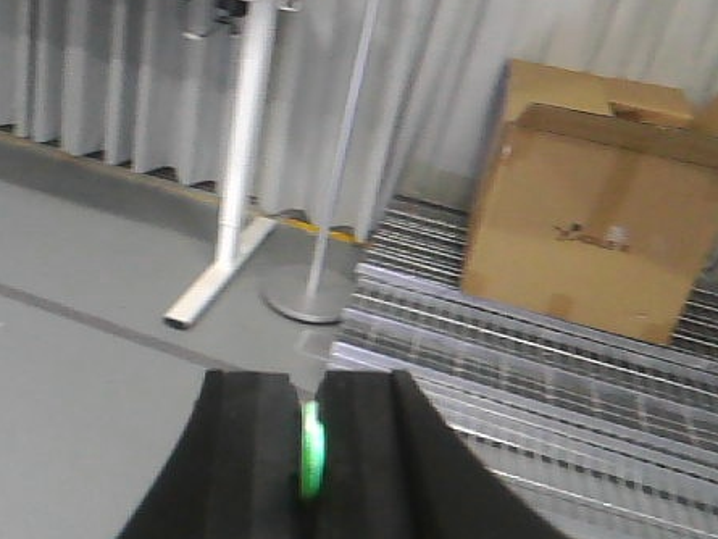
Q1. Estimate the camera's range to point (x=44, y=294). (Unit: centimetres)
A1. I'd estimate 197.0 centimetres.

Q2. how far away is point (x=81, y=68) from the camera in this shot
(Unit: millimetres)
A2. Point (x=81, y=68) sits about 2502 millimetres away.

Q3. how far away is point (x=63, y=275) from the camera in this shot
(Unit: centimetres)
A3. Around 206.4 centimetres.

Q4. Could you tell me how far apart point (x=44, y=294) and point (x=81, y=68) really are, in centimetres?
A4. My estimate is 89.6 centimetres.

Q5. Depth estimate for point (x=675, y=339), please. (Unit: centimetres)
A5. That's 199.3 centimetres.

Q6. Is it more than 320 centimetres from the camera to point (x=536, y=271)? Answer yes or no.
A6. no

